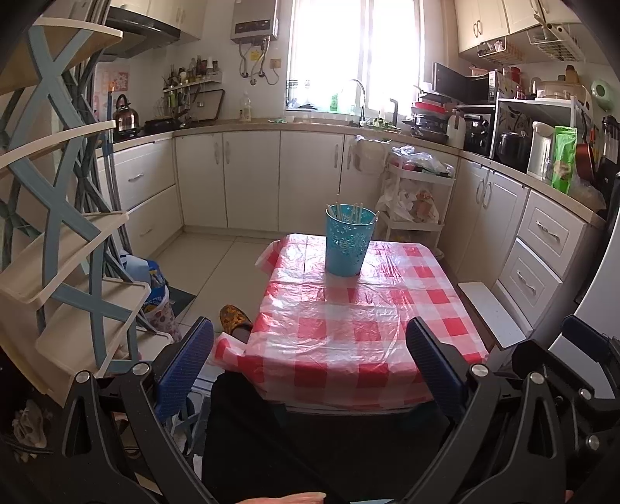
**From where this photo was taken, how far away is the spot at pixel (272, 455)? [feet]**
0.9 feet.

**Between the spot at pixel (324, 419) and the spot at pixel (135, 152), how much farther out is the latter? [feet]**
1.1 feet.

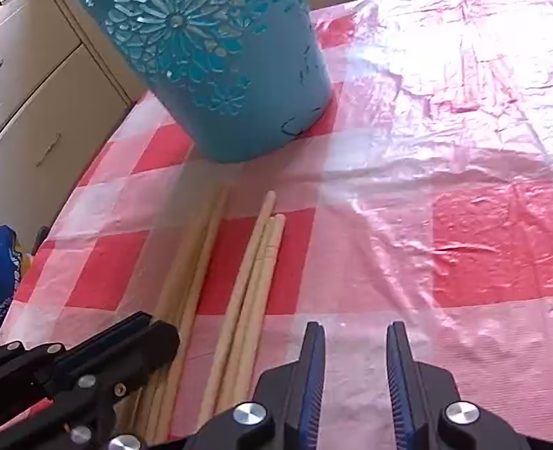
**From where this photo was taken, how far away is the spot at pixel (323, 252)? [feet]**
0.6 feet.

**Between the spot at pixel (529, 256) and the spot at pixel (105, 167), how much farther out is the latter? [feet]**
0.7 feet.

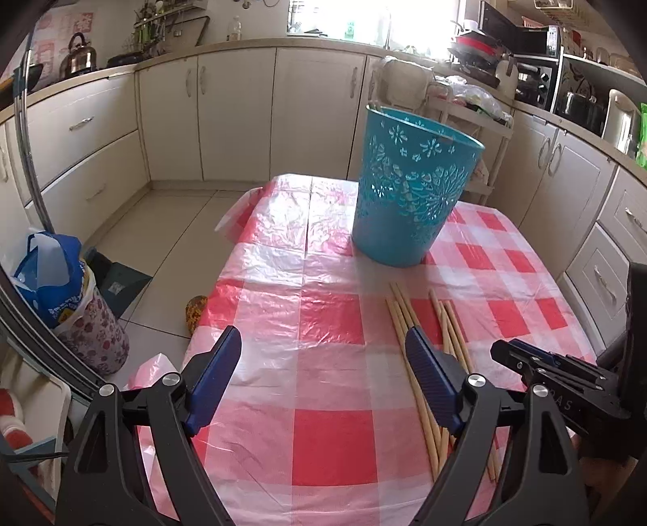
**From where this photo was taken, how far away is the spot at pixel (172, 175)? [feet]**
3.7 feet.

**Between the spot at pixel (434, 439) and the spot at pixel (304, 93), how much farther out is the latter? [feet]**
2.4 feet.

